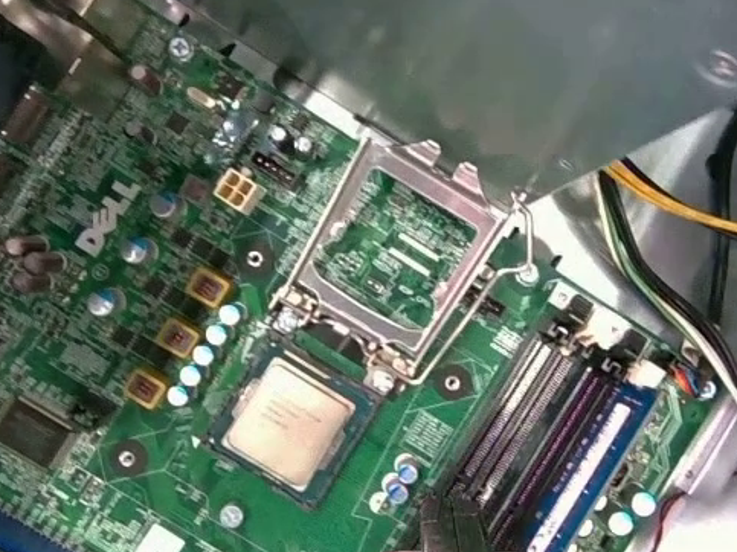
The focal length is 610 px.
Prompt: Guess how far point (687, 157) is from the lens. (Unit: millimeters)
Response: ~206 mm.

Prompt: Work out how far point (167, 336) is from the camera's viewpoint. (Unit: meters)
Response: ~0.191 m.

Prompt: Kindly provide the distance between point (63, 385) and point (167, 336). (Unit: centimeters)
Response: ~3.9 cm.

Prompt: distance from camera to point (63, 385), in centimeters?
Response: ~19.8 cm.

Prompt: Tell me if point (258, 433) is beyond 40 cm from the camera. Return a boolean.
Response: False

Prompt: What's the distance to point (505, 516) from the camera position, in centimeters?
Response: ~18.9 cm.

